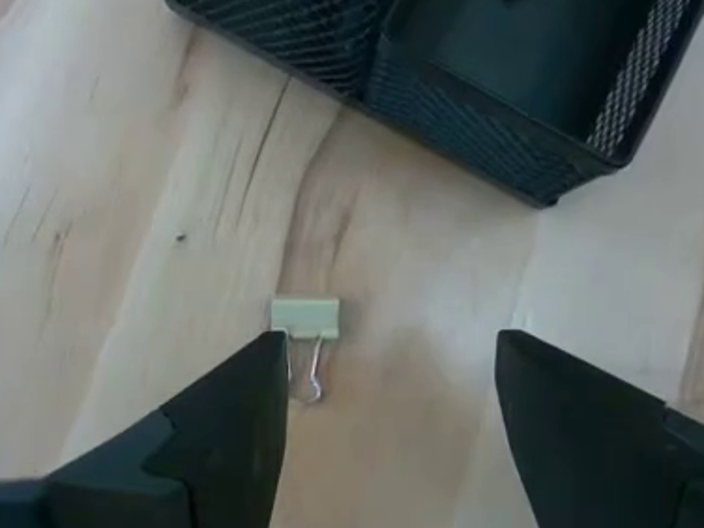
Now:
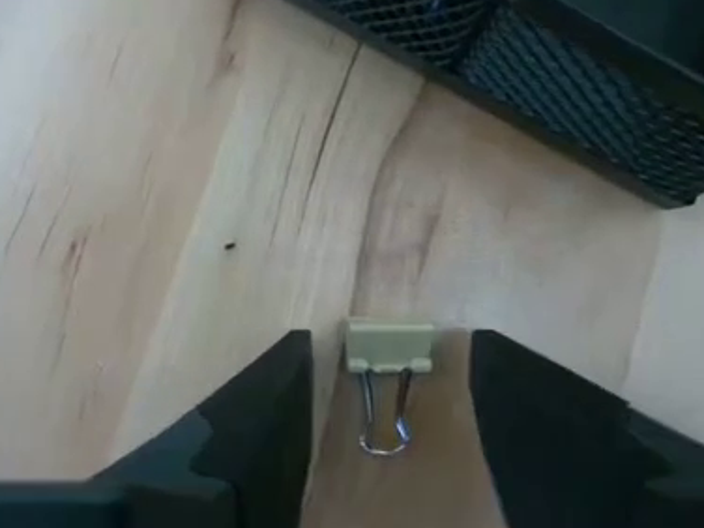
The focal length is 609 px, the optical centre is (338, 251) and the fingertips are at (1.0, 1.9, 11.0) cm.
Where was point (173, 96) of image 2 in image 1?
[138, 118]
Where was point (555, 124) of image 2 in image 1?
[443, 142]
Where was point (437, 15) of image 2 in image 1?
[343, 56]
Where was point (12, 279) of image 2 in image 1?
[9, 262]
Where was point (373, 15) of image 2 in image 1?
[295, 55]
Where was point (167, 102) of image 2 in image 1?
[134, 122]
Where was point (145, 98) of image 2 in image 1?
[116, 119]
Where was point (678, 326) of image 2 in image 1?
[549, 305]
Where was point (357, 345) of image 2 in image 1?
[279, 317]
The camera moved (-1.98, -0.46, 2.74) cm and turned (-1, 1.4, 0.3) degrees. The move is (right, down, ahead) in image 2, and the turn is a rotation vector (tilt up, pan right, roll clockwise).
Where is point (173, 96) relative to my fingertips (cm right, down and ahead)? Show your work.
In image 1: (138, 118)
Lens distortion: small
Corrected for the turn = (138, 118) rotated by (1, -1.4, -0.3) degrees = (120, 107)
Shift in x = 120 − 173 = -53 px
Pixels from centre = 120 − 338 = -218 px
Depth = (focal length × move right − pixels from centre × move ahead) / shift = (609 × (-1.98) − (-218) × 2.74) / (-53) = (-1205.82 − (-597.32)) / (-53) = -608.5 / (-53) = 11.5 cm
Right of the camera = (x − centre x) × depth / focal length = (173 − 338) × 11.5 / 609 = -3.1 cm
Down from the camera = (y − centre y) × depth / focal length = (96 − 251) × 11.5 / 609 = -2.9 cm
Offset = (right, down, depth) − fingertips = (-3.1, -2.9, 11.5) − (1.0, 1.9, 11.0) = (-4.1, -4.8, 0.5) cm
Between the fingers? no
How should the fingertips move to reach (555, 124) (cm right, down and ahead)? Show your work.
In image 1: (443, 142)
Lens distortion: small
Corrected for the turn = (443, 142) rotated by (1, -1.4, -0.3) degrees = (427, 131)
Shift in x = 427 − 555 = -128 px
Pixels from centre = 427 − 338 = 89 px
Depth = (focal length × move right − pixels from centre × move ahead) / shift = (609 × (-1.98) − 89 × 2.74) / (-128) = (-1205.82 − 243.86) / (-128) = -1449.68 / (-128) = 11.3 cm
Right of the camera = (x − centre x) × depth / focal length = (555 − 338) × 11.3 / 609 = 4.0 cm
Down from the camera = (y − centre y) × depth / focal length = (124 − 251) × 11.3 / 609 = -2.4 cm
Offset = (right, down, depth) − fingertips = (4.0, -2.4, 11.3) − (1.0, 1.9, 11.0) = (3.0, -4.3, 0.3) cm
Between the fingers? no
